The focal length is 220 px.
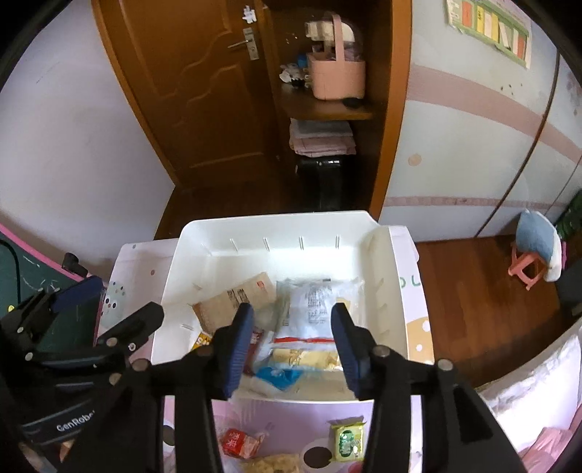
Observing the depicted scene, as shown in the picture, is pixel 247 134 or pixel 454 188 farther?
pixel 247 134

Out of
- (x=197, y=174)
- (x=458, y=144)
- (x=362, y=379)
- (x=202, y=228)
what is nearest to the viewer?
(x=362, y=379)

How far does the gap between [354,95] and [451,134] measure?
0.352m

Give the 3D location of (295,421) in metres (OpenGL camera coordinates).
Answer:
(0.006, -0.238, -0.242)

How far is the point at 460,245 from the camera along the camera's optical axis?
105.2 cm

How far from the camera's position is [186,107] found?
98.8cm

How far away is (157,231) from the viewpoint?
1275 mm

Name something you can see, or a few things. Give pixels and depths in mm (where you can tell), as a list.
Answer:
- red-labelled packet [240,442]
- small stool [535,255]
- green packet [347,438]
- white plastic bin [276,222]: 330 mm
- blue packet [278,375]: 244 mm

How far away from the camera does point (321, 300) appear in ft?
0.811

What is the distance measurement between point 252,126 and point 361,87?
0.778 metres

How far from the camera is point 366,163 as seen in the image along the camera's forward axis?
2.524 ft

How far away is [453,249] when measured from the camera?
3.434 ft

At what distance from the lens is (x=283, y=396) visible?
211 millimetres

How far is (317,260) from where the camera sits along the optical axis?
36.8 centimetres

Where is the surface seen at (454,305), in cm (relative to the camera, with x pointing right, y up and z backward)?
(83.5, -28.4, -89.2)

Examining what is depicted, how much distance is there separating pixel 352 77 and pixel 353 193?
57.3 cm

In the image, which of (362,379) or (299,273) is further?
(299,273)

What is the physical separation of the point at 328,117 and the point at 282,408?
71.5cm
